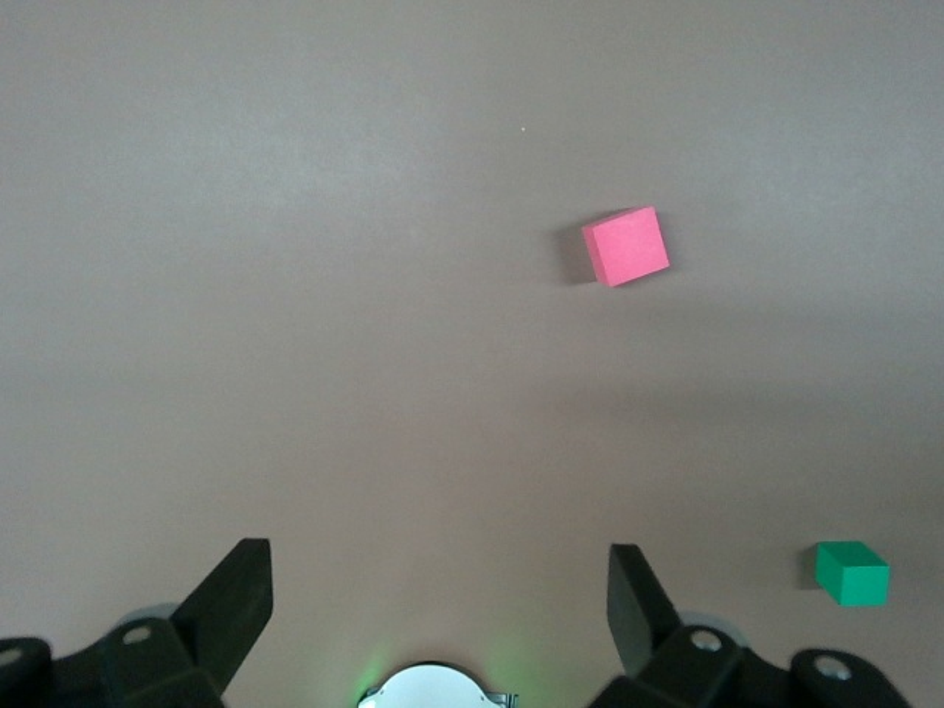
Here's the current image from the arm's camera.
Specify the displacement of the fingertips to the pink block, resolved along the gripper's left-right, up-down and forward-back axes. 5.8 inches right / 5.5 inches up / 15.0 inches forward
